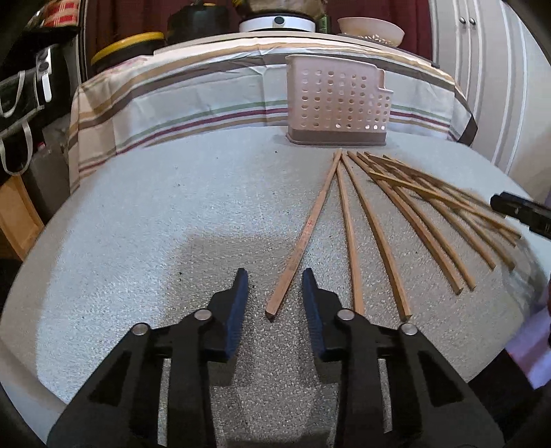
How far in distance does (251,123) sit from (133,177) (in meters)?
0.32

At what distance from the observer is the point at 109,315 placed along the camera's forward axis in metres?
0.10

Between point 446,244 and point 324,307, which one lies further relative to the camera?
point 446,244

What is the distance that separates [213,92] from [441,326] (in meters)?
0.56

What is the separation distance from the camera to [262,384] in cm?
8.2

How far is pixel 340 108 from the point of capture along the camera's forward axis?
287 mm

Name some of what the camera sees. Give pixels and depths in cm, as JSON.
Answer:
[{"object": "pale perforated utensil holder", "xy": [339, 99], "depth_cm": 27.8}, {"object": "grey table", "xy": [137, 224], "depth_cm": 17.7}]

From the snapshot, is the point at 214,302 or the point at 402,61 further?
the point at 402,61

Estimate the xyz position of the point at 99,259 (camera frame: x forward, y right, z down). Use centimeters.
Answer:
(14.1, -16.0, 3.3)

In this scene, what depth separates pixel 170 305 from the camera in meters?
0.12

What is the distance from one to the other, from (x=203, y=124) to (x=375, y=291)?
20.33 inches

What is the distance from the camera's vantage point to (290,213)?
0.18 metres

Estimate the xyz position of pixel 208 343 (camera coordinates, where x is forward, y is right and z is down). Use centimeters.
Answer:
(6.5, -2.4, 4.4)

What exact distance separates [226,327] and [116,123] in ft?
2.07

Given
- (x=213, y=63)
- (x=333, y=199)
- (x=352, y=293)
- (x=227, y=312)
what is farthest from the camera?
(x=213, y=63)

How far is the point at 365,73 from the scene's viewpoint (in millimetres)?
246

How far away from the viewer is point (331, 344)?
65 millimetres

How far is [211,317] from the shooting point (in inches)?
2.96
